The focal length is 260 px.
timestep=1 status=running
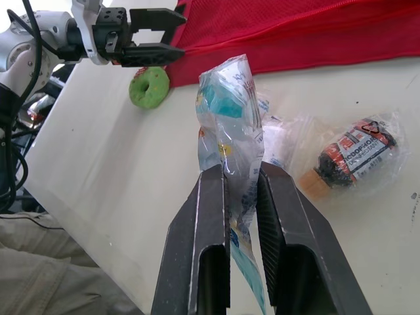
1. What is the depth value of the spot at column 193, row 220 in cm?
The depth of the spot at column 193, row 220 is 6.5 centimeters.
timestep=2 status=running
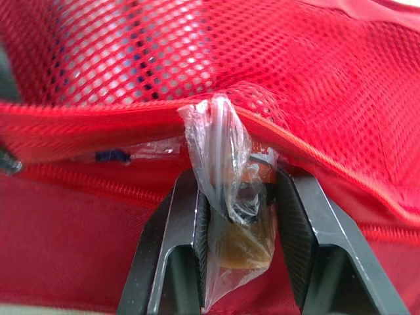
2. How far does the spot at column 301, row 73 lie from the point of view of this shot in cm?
Looking through the camera, the spot at column 301, row 73 is about 12.7 centimeters away.
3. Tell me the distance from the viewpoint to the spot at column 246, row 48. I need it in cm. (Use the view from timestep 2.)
The camera's distance to the spot at column 246, row 48 comes out to 12.0 centimeters.
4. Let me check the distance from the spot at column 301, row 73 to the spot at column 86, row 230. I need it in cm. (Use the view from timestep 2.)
Taking depth into account, the spot at column 301, row 73 and the spot at column 86, row 230 are 12.1 centimeters apart.
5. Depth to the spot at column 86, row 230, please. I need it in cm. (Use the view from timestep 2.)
Measured from the camera, the spot at column 86, row 230 is 9.8 centimeters away.
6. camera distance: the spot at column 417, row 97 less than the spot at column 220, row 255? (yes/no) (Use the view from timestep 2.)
No.
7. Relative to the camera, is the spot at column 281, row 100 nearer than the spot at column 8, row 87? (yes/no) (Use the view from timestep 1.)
Yes.
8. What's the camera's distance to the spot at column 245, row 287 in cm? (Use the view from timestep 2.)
The image puts the spot at column 245, row 287 at a depth of 9.6 centimeters.
